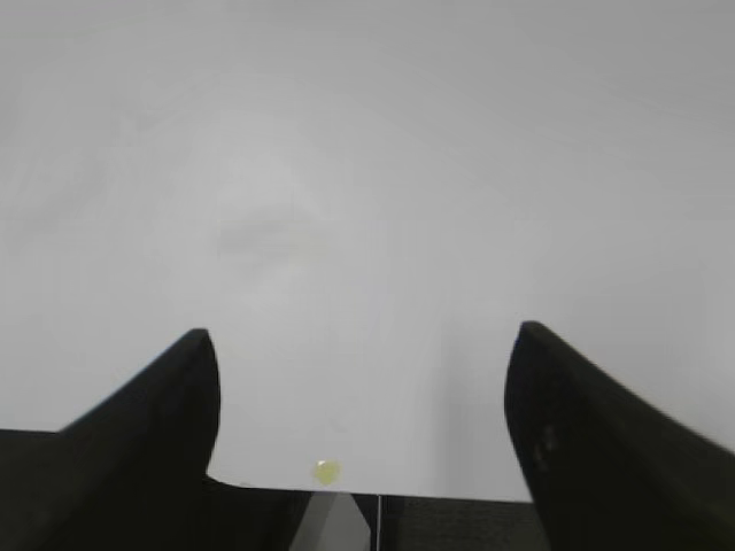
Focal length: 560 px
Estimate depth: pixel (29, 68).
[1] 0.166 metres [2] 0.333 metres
2
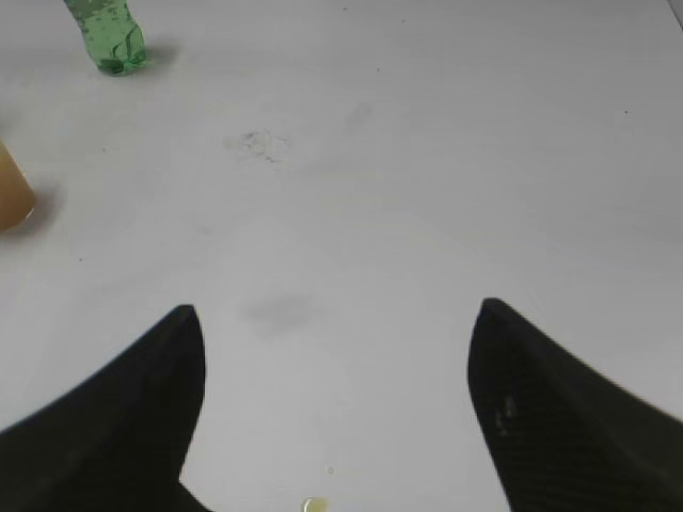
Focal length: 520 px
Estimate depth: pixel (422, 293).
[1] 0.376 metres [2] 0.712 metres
1
